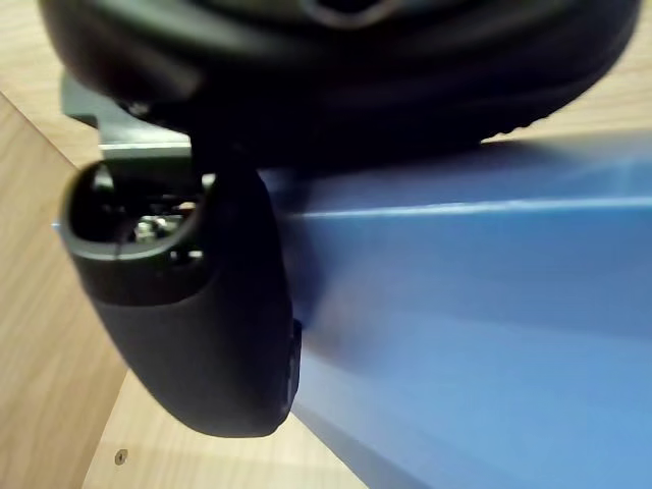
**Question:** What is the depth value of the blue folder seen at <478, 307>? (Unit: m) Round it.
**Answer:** ~0.07 meters

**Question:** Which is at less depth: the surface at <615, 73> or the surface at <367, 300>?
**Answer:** the surface at <367, 300>

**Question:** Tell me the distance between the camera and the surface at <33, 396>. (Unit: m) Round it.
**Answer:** ~0.31 meters

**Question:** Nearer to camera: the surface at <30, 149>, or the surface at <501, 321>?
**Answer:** the surface at <501, 321>

